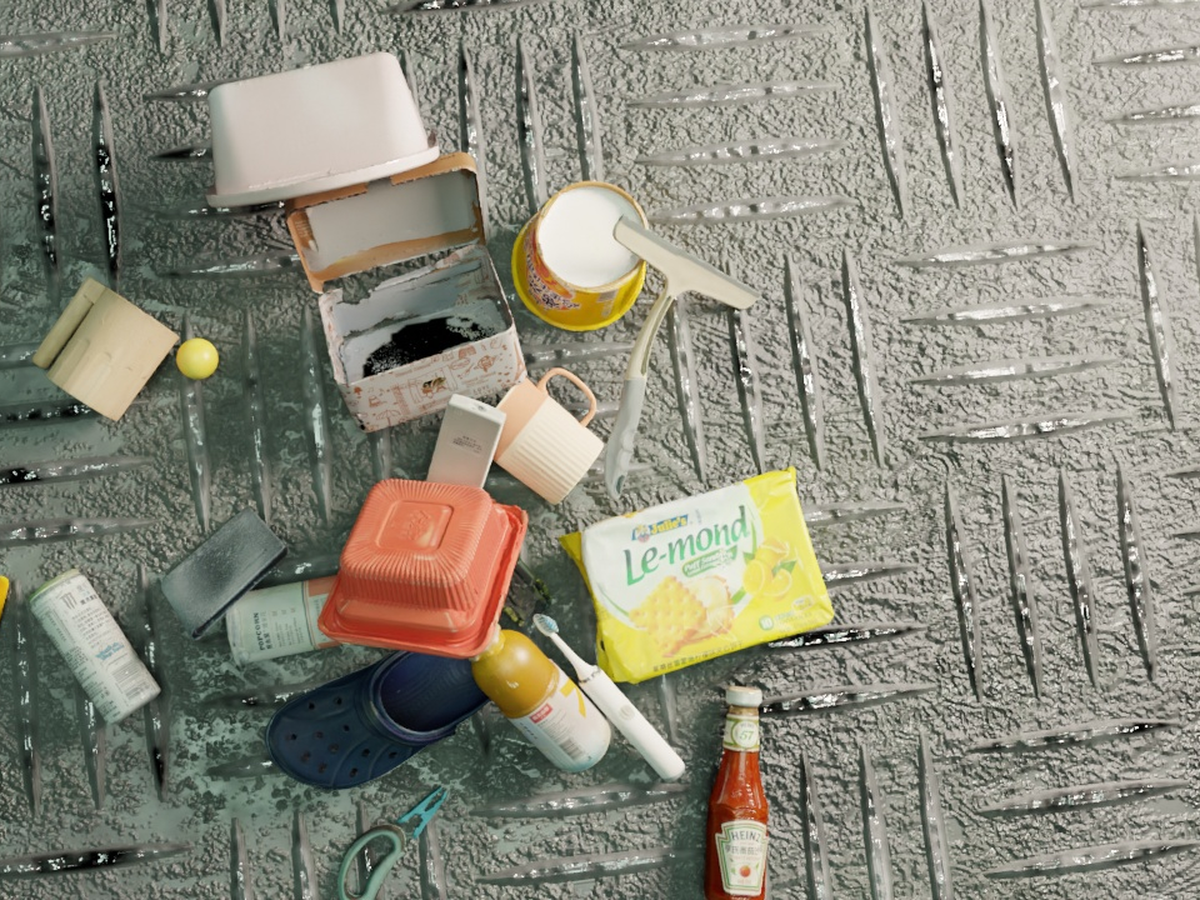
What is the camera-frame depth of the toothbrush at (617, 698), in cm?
109.7
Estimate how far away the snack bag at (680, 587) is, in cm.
112.2
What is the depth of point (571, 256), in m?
1.071
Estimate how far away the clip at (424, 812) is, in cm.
111.8
